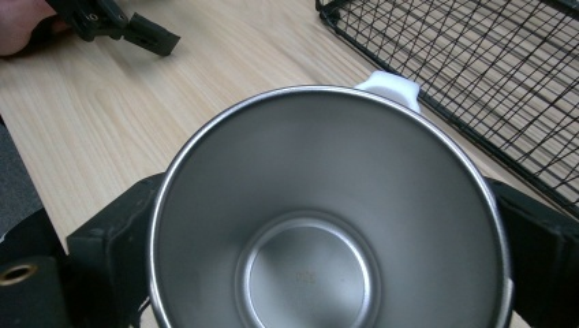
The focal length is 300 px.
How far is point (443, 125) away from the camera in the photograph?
22.9cm

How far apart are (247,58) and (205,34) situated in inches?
2.11

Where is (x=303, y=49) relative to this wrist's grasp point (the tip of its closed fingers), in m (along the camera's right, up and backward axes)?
(0.005, 0.113, -0.158)

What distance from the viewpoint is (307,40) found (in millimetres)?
275

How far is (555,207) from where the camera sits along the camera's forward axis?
195 millimetres

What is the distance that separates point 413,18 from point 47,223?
404mm

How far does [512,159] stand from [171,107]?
259mm

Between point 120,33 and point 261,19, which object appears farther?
point 261,19

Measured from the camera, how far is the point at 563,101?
23.3 centimetres

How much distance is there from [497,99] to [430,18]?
106 millimetres

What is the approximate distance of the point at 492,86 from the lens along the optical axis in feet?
0.781

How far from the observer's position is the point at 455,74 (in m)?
0.250

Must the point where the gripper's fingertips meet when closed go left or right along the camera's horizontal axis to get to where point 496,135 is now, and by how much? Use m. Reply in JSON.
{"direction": "right", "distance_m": 0.148}

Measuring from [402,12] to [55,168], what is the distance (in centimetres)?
33.2

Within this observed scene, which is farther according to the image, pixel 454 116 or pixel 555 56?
pixel 555 56

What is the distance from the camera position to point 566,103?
233mm

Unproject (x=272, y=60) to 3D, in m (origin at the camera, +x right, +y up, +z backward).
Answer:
(-0.014, 0.093, -0.265)

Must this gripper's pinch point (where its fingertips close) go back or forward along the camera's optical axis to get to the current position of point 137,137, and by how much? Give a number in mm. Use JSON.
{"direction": "forward", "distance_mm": 117}

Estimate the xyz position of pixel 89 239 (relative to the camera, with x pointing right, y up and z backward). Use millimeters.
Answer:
(-37, -14, -55)

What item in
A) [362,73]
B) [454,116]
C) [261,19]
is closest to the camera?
[454,116]

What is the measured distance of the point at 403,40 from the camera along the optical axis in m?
0.271

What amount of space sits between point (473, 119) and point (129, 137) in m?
0.265

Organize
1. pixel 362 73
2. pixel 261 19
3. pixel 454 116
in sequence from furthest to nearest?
pixel 261 19, pixel 362 73, pixel 454 116

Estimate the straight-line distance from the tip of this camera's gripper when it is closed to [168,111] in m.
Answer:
0.175

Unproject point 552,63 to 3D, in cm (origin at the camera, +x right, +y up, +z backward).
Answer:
(22.7, 8.7, -25.3)

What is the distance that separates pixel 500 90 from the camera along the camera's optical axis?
24.0 centimetres
